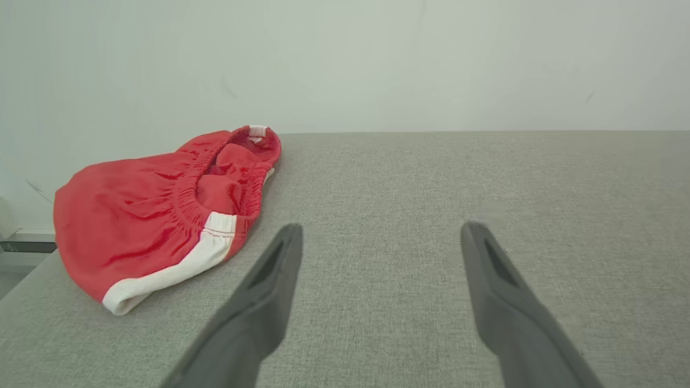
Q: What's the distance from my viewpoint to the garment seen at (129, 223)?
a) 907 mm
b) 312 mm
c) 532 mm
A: b) 312 mm
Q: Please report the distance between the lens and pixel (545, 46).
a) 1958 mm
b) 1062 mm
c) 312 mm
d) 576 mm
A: d) 576 mm
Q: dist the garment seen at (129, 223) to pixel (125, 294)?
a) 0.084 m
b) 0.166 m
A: a) 0.084 m
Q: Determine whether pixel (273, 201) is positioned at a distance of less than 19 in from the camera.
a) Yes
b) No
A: a) Yes
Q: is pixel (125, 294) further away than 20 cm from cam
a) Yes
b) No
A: a) Yes
